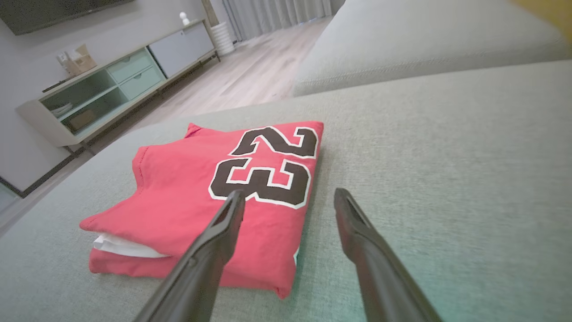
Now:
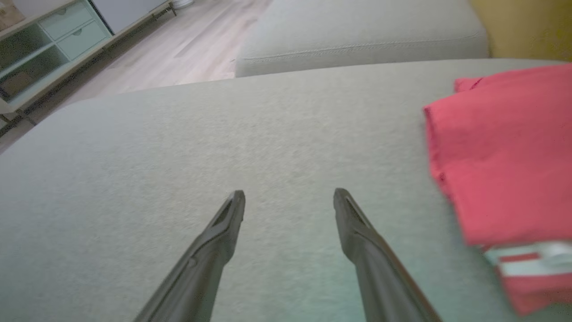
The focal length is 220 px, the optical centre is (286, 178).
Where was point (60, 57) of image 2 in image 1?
[121, 97]
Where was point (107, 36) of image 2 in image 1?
[162, 80]
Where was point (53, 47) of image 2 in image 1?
[116, 89]
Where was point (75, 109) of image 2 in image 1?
[146, 131]
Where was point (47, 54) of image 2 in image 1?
[110, 95]
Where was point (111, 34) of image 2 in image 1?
[165, 78]
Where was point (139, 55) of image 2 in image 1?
[188, 95]
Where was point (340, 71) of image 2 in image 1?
[426, 77]
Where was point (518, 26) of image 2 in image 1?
out of view
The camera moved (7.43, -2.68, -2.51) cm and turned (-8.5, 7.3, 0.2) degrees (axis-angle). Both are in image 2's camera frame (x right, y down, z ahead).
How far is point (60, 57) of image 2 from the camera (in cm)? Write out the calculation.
Same point in image 1: (121, 97)
Lens distortion: too large to triangulate
Estimated depth ~ 153.7 cm
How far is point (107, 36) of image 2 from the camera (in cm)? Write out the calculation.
Same point in image 1: (162, 80)
Lens distortion: too large to triangulate
Estimated depth ~ 180.7 cm
